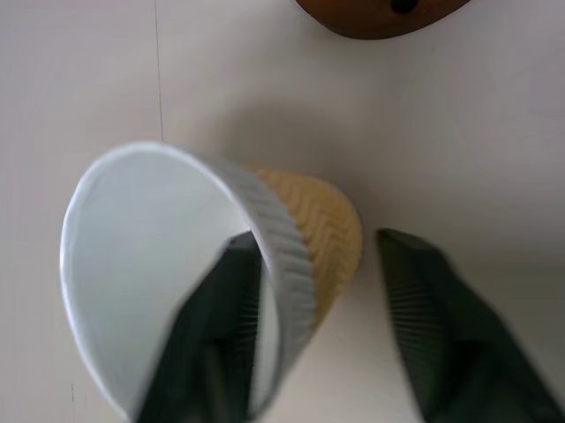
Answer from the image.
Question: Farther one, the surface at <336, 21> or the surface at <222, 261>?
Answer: the surface at <336, 21>

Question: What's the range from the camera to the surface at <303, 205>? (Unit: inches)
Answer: 3.9 inches

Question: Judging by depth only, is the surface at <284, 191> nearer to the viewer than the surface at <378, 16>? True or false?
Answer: true

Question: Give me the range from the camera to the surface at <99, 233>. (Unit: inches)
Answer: 4.5 inches

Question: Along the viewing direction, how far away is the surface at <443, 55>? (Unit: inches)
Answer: 5.1 inches

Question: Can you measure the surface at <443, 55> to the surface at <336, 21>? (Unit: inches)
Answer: 1.9 inches

